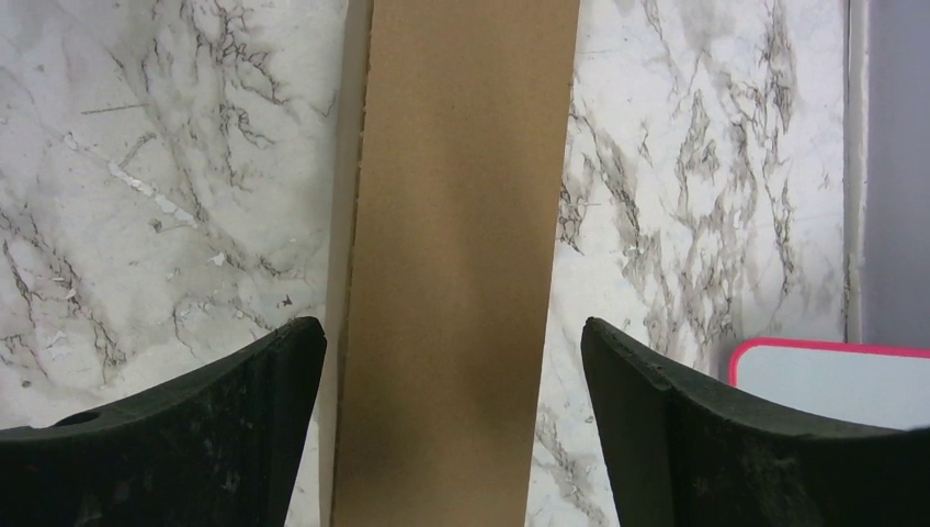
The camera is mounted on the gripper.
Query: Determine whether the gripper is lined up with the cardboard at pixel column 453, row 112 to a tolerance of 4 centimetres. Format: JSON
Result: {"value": false}
